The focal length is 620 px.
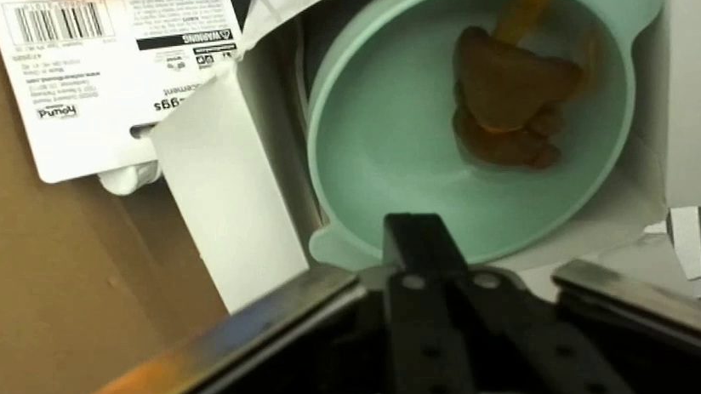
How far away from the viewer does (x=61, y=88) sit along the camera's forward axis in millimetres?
233

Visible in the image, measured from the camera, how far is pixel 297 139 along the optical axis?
0.867 feet

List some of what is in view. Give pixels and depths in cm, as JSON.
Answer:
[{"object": "green bowl", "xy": [393, 160], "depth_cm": 27.8}]

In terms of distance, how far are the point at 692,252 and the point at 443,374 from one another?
1.369 ft

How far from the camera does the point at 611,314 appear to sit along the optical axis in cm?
11.9

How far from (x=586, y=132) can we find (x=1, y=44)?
0.22 meters

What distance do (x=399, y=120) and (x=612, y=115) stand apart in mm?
84

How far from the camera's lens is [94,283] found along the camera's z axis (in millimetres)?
242

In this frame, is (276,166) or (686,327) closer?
(686,327)

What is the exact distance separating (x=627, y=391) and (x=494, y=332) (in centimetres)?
2.5

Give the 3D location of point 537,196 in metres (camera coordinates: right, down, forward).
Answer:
(0.075, 0.000, 0.258)

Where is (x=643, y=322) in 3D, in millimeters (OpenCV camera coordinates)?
(53, 23, 116)

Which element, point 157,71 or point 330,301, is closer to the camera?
point 330,301

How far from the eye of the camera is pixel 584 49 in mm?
231

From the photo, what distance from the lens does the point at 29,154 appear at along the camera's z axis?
227 mm

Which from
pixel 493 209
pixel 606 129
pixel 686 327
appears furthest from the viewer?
pixel 493 209

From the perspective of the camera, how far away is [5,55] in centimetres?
22.5

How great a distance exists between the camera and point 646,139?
244 mm
